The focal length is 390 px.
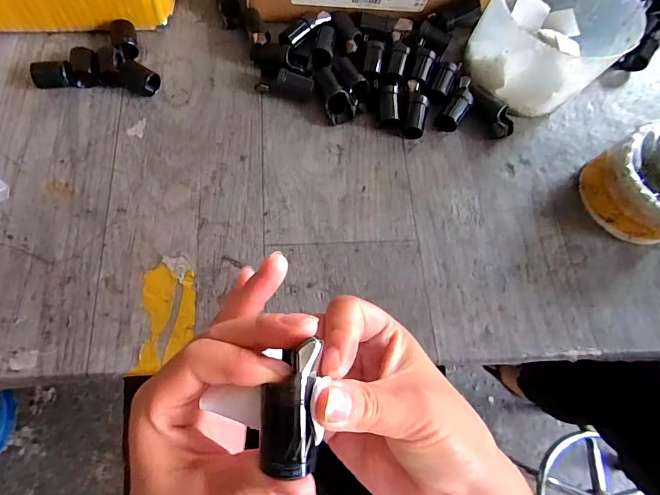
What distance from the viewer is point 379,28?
37.1 cm

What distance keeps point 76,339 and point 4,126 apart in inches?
7.91

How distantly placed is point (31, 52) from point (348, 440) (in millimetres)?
417

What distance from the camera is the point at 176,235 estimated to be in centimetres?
30.7

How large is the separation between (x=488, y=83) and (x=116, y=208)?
0.34m

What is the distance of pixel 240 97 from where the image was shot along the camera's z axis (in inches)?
13.76

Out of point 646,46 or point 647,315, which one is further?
point 646,46

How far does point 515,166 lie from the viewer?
1.198 ft

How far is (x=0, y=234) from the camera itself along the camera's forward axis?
0.28m

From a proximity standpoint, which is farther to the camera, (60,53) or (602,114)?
(602,114)

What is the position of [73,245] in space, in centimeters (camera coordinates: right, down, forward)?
(-20.2, -0.2, 29.1)

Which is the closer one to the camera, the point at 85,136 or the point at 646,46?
the point at 85,136

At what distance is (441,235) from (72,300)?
29.5cm

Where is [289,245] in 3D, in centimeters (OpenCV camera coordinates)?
(-3.4, -0.2, 31.7)

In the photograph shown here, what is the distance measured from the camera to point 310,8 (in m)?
0.36

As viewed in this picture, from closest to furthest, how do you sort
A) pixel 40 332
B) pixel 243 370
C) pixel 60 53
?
1. pixel 243 370
2. pixel 40 332
3. pixel 60 53

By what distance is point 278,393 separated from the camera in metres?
0.16

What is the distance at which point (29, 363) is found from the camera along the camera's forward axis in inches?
10.46

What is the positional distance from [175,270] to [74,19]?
25.6cm

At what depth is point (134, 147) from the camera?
0.32m

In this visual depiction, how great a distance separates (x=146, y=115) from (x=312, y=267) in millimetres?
201

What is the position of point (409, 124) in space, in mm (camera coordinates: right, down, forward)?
(68, -108, 347)

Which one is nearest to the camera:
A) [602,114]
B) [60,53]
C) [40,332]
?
[40,332]
